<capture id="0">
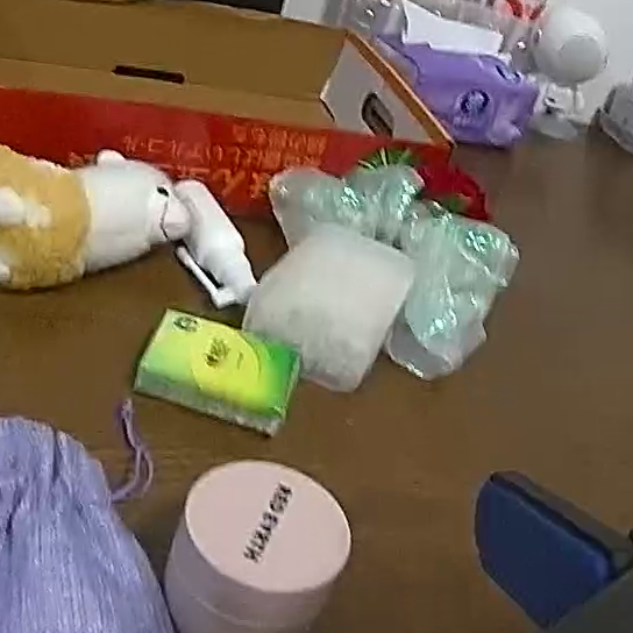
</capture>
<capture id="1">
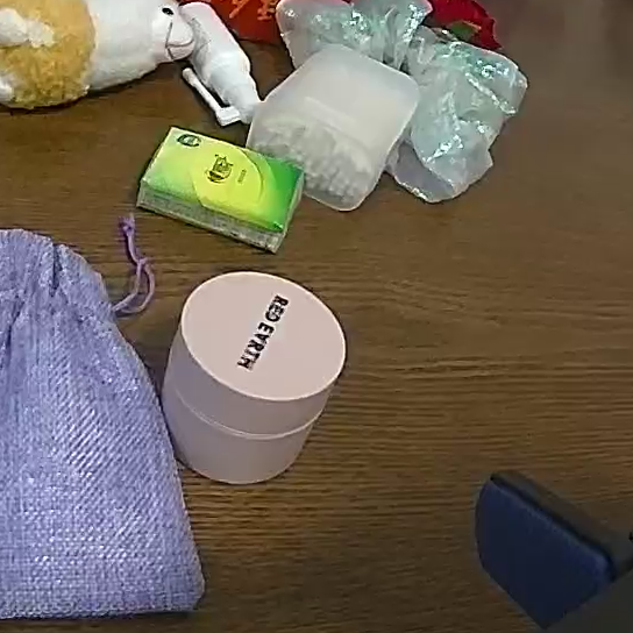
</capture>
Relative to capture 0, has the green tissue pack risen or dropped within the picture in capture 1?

Risen.

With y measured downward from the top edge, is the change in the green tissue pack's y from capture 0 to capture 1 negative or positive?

Negative.

